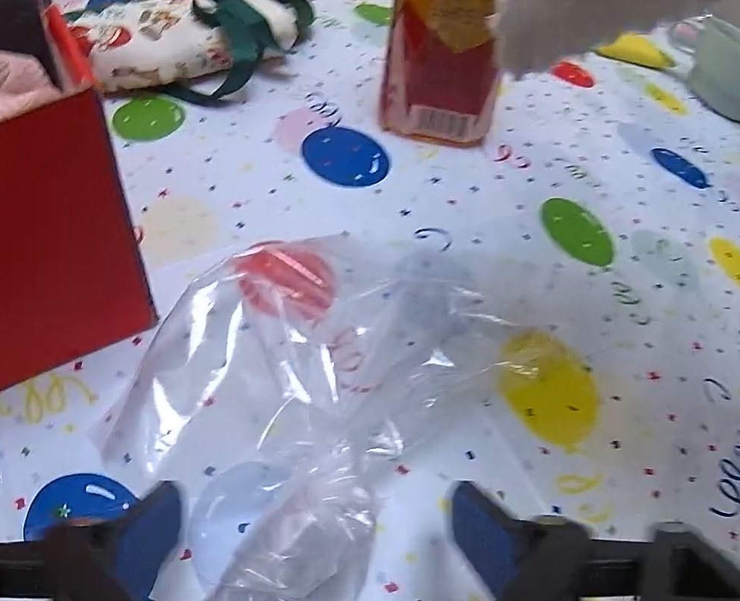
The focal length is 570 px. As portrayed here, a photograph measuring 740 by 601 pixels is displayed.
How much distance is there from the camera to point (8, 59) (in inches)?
6.64

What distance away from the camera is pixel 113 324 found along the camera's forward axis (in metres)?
0.190

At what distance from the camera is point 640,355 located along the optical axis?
8.94 inches

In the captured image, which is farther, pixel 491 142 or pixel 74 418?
pixel 491 142

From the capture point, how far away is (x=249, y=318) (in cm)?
20.8

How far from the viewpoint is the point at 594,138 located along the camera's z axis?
33.9 cm

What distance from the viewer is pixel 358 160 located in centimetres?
28.5

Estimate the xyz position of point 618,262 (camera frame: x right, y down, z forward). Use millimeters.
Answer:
(125, -21, 264)

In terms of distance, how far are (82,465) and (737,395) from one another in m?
0.277

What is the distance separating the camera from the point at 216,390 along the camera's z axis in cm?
19.1

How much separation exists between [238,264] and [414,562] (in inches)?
5.33

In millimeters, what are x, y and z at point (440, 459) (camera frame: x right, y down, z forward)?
(25, 54, 186)

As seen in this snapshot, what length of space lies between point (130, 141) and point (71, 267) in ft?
0.475

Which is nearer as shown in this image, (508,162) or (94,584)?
(94,584)

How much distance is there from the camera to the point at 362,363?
0.206 metres

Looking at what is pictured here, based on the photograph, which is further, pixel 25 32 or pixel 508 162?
pixel 508 162

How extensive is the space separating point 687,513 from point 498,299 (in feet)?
0.390

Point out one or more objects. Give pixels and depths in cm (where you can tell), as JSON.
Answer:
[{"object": "clear plastic bag", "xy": [315, 382]}, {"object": "orange bottle", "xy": [443, 6], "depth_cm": 24.2}, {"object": "counter", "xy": [662, 247], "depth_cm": 27.8}]
